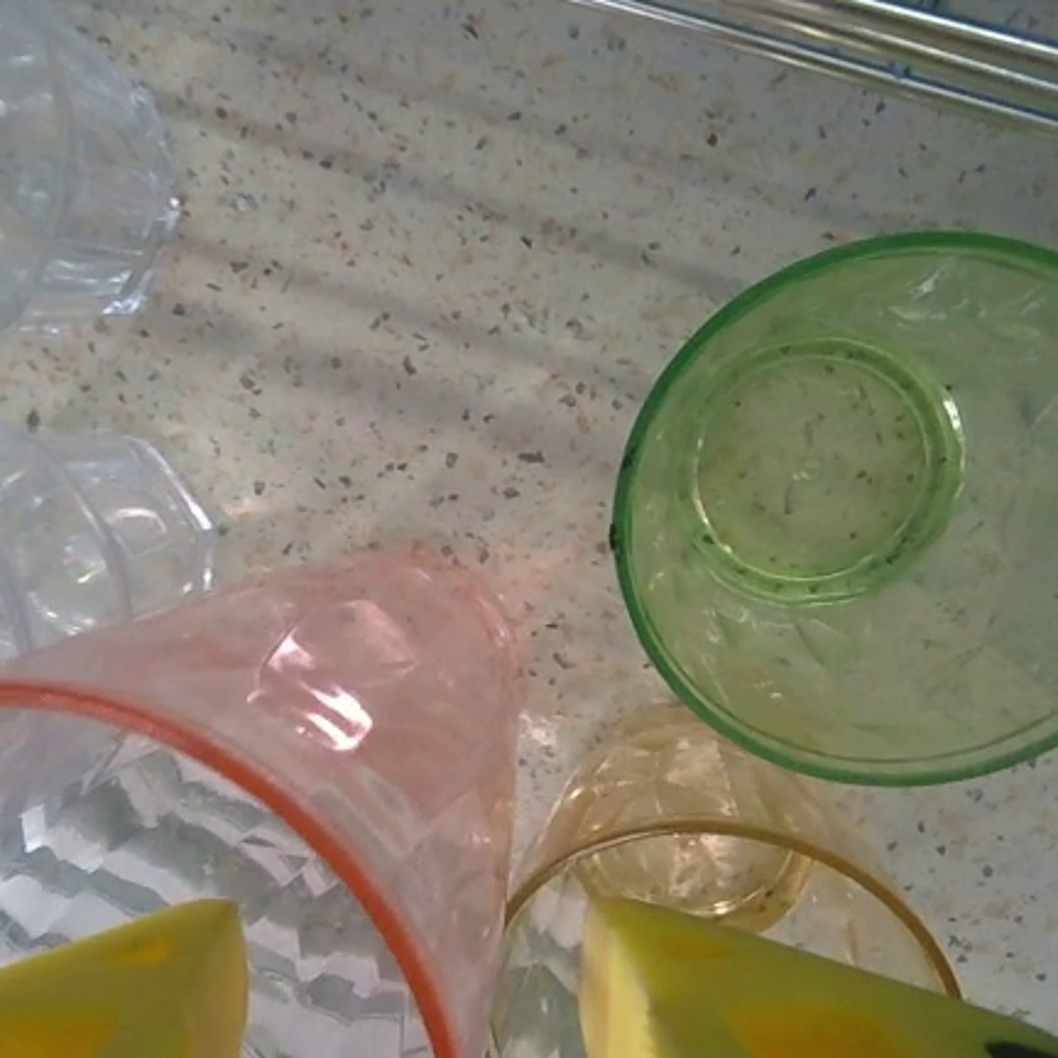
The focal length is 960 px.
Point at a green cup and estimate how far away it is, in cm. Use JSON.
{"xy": [897, 522], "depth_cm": 19.5}
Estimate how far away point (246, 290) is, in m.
0.22
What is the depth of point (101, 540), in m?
0.24
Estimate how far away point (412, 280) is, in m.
0.21
